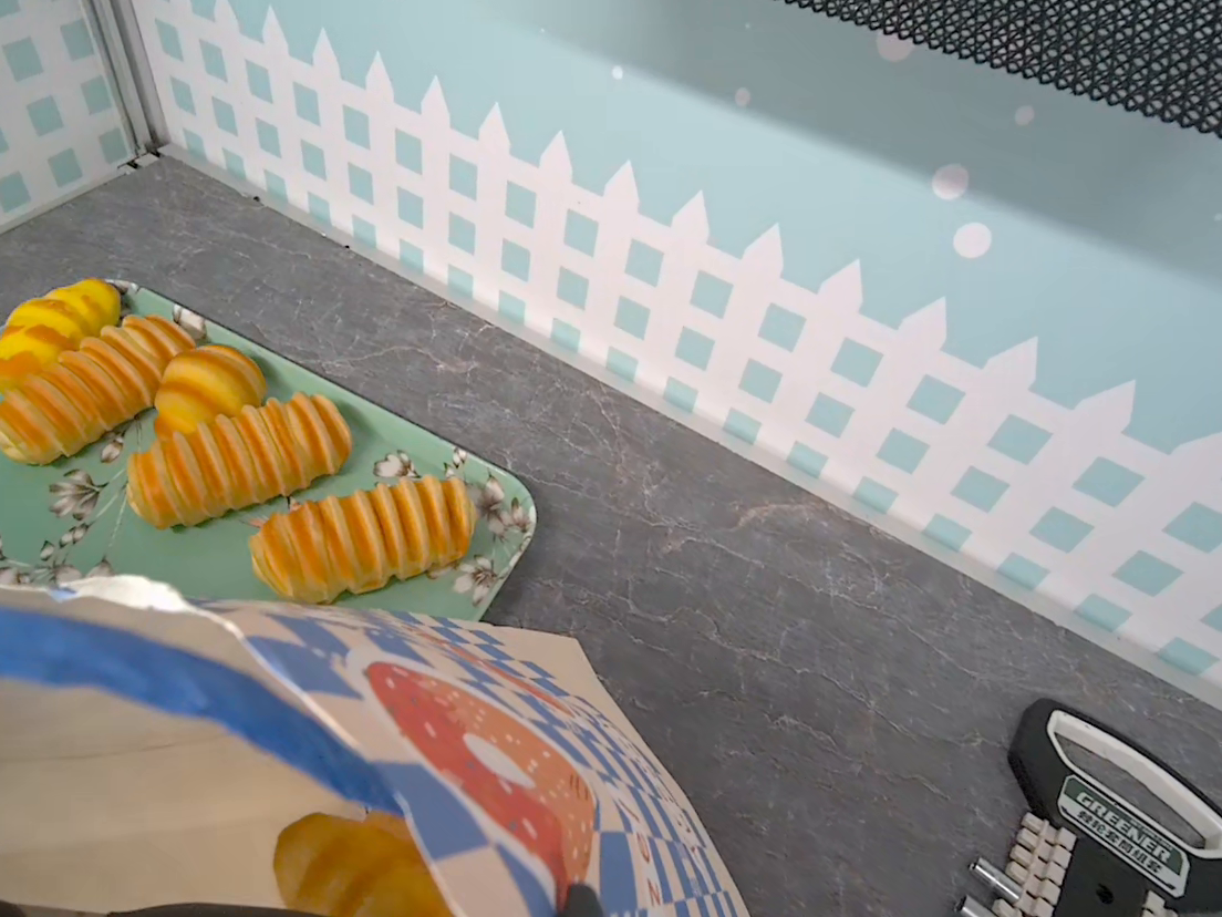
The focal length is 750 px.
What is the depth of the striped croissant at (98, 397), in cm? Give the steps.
True size ≈ 6.0 cm
Edges: (70, 350), (115, 425)
Size in pixels = √((115 - 70)² + (425 - 350)²) = 87 px
Depth = focal length × true size / size in pixels = 750 × 6.0 / 87 = 51.7 cm
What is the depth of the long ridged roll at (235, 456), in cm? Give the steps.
True size ≈ 5.9 cm
Edges: (223, 417), (251, 504)
Size in pixels = √((251 - 223)² + (504 - 417)²) = 91 px
Depth = focal length × true size / size in pixels = 750 × 5.9 / 91 = 48.6 cm
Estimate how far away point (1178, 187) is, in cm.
39.5
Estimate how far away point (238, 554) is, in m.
0.499
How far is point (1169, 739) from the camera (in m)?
0.494
